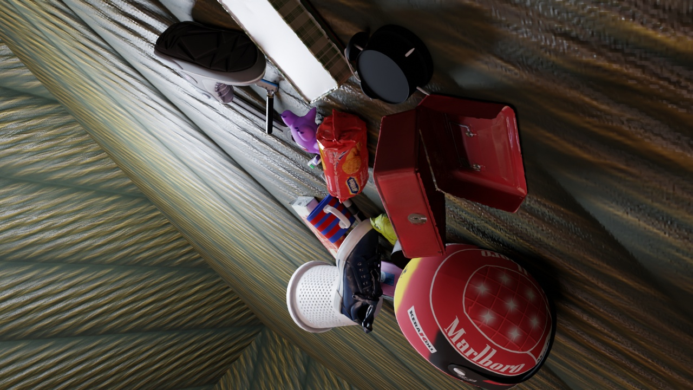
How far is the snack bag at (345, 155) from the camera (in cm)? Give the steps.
Edges: (336, 110), (342, 201)
True size across the view ≈ 14.9 cm
Size in pixels = √((342 − 336)² + (201 − 110)²) = 91 px
Focal length ≈ 500 px
Depth = focal length × true size / size in pixels = 500 × 14.9 / 91 = 81.9 cm
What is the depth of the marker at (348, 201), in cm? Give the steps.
Edges: (322, 173), (363, 220)
True size across the view ≈ 12.7 cm
Size in pixels = √((363 − 322)² + (220 − 173)²) = 62 px
Depth = focal length × true size / size in pixels = 500 × 12.7 / 62 = 102.4 cm
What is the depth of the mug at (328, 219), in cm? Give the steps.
Edges: (313, 208), (345, 236)
True size across the view ≈ 8.7 cm
Size in pixels = √((345 − 313)² + (236 − 208)²) = 43 px
Depth = focal length × true size / size in pixels = 500 × 8.7 / 43 = 101.2 cm
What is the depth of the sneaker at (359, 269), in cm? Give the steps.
Edges: (363, 220), (368, 332)
True size across the view ≈ 23.5 cm
Size in pixels = √((368 − 363)² + (332 − 220)²) = 112 px
Depth = focal length × true size / size in pixels = 500 × 23.5 / 112 = 104.9 cm
